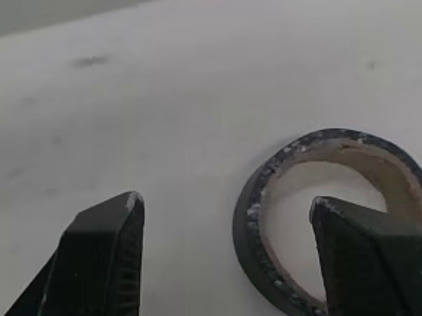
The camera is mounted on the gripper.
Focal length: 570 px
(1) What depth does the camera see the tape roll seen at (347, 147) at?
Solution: 12.8 centimeters
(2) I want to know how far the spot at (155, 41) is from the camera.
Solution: 13.5 centimeters
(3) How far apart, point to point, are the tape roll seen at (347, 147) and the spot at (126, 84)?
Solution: 5.2 centimeters
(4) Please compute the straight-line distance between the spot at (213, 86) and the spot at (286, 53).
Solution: 2.1 centimeters
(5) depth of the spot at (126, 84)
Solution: 13.0 centimeters
